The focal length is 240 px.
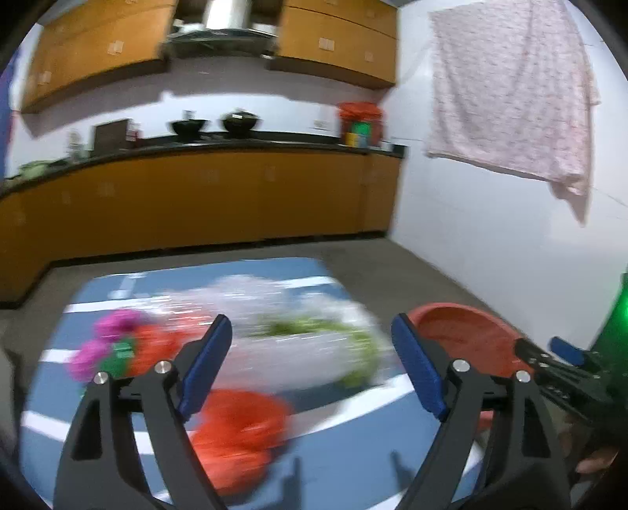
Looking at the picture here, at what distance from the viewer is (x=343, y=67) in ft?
4.933

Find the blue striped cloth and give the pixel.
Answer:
(345,463)

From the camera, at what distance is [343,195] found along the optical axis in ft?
5.975

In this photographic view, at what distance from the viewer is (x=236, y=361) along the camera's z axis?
169 mm

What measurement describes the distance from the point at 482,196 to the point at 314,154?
1.179m

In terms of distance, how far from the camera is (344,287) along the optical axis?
1.403m

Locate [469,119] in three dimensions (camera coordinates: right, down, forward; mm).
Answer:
(1045, -916, 1156)

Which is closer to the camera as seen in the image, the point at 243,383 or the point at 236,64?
the point at 243,383

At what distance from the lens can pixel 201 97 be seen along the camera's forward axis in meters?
1.529

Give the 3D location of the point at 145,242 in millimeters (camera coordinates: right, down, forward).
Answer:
(-1169, -100, 1394)

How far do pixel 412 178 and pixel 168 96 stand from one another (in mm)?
2183

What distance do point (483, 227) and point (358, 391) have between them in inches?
58.64

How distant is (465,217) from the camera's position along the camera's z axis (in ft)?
4.532

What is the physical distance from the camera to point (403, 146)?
72.19 inches

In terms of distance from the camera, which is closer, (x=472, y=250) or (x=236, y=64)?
(x=472, y=250)

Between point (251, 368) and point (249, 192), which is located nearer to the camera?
point (251, 368)

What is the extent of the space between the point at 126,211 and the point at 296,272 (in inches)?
58.00

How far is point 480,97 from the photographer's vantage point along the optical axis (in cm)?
100.9
